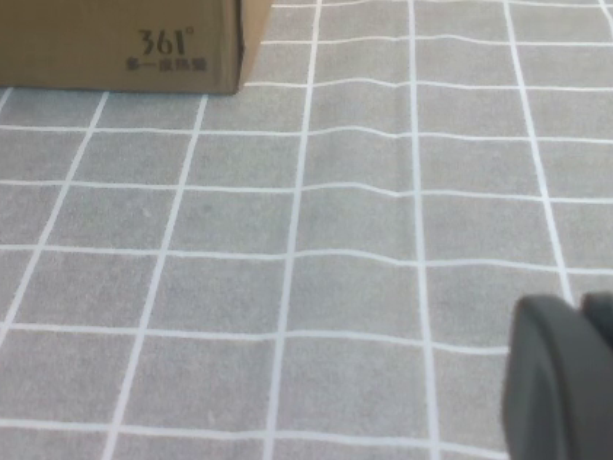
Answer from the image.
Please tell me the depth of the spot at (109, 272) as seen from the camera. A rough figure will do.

Judging by eye, the spot at (109, 272) is 13 inches from the camera.

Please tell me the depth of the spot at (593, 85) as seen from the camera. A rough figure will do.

Judging by eye, the spot at (593, 85) is 16 inches from the camera.

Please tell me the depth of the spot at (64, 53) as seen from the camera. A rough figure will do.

Judging by eye, the spot at (64, 53) is 15 inches from the camera.

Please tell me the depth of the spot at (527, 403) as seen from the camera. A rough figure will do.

Judging by eye, the spot at (527, 403) is 4 inches from the camera.

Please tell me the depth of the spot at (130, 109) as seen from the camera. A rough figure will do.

Judging by eye, the spot at (130, 109) is 16 inches from the camera.

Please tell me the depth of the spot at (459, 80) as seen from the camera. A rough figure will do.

Judging by eye, the spot at (459, 80) is 16 inches from the camera.

